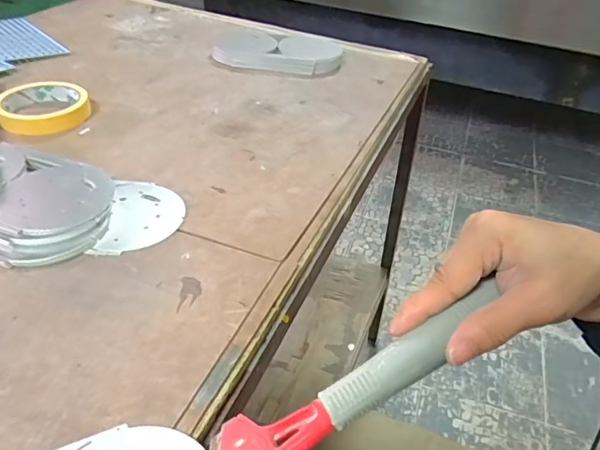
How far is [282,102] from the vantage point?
652mm

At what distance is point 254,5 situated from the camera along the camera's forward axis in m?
1.911

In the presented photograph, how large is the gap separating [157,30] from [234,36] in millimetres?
139

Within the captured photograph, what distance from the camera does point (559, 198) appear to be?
1741mm

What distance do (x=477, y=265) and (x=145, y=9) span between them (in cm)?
85.2

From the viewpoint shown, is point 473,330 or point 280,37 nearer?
point 473,330

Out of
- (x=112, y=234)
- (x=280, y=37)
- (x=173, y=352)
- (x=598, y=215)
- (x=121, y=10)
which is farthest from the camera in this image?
(x=598, y=215)

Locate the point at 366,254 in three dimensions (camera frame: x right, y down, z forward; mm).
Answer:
(209, 91, 1526)

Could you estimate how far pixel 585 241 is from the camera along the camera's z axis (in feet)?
0.849

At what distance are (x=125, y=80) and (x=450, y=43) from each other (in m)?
1.263

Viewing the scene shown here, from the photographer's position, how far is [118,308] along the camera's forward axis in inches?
14.73

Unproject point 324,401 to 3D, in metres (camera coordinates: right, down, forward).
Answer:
(0.013, 0.093, 0.260)

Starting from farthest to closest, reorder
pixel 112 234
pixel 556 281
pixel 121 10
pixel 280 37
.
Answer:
1. pixel 121 10
2. pixel 280 37
3. pixel 112 234
4. pixel 556 281

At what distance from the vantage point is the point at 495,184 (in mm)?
1804

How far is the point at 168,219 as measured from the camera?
0.454 metres

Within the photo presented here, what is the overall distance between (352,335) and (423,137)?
1.314m

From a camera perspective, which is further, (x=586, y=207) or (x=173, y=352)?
(x=586, y=207)

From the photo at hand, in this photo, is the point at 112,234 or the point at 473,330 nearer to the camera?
the point at 473,330

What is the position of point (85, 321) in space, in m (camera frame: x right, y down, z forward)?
(-0.152, 0.069, 0.362)

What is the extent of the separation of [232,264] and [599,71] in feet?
4.938

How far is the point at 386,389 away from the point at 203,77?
0.564 meters

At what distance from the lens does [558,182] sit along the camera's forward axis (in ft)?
5.913

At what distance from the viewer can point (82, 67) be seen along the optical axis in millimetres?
712
